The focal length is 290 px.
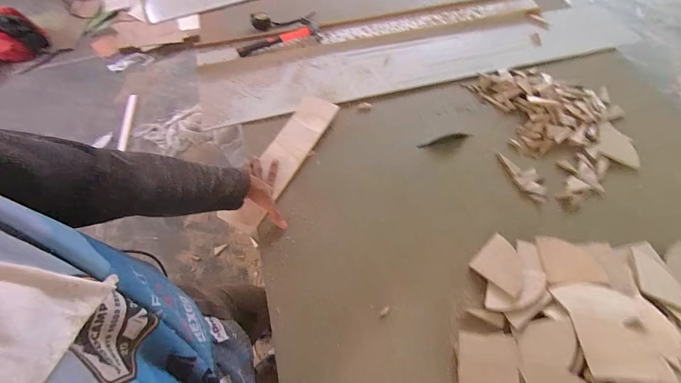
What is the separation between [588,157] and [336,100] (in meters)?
0.660

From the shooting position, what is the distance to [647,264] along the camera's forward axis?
585 mm

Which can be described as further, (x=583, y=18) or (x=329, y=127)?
(x=583, y=18)

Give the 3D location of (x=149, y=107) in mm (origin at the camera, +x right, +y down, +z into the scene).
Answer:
(-1208, -533, 1834)

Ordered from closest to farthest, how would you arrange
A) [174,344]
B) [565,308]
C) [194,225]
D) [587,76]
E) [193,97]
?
[174,344] < [565,308] < [587,76] < [194,225] < [193,97]

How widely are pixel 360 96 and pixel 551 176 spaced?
52.9 cm

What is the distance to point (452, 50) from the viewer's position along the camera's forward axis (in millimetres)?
897

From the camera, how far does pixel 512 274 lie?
58.3 centimetres

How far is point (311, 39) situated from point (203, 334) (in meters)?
0.855

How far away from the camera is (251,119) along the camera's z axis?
31.05 inches

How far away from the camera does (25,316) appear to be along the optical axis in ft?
0.593

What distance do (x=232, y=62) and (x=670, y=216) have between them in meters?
1.195

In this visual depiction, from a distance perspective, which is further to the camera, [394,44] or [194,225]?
[194,225]

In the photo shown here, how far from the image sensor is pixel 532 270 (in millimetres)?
579

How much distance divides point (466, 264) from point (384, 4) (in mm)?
987

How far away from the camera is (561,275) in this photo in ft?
1.834

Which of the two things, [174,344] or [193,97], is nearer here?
[174,344]

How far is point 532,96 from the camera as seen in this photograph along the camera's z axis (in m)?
0.772

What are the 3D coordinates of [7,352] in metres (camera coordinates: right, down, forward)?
(-0.191, 0.092, 0.166)

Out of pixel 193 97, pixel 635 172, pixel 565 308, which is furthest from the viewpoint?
pixel 193 97

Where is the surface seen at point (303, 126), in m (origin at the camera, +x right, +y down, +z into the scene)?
(-0.099, -0.173, 0.770)

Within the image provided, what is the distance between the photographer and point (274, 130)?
77.0 cm

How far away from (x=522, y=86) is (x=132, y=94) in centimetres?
211.0
